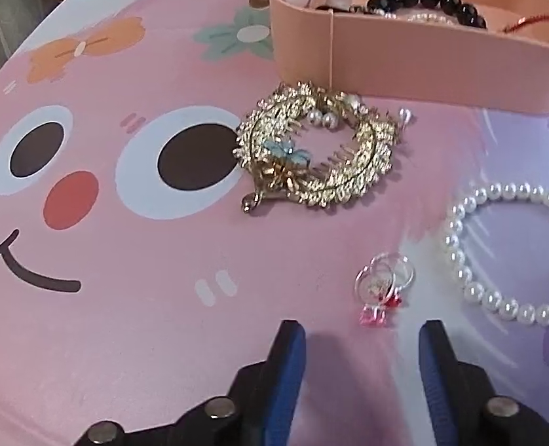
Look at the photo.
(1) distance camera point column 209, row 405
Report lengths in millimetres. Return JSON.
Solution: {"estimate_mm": 79}
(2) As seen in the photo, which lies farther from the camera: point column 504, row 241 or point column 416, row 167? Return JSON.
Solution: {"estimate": "point column 416, row 167"}
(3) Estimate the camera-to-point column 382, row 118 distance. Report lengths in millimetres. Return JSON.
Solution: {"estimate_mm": 179}
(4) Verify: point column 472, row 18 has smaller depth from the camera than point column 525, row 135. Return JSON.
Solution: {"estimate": false}
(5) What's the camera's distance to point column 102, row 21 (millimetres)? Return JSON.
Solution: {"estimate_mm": 284}
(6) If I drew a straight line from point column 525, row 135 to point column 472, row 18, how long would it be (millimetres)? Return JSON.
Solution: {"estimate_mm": 97}
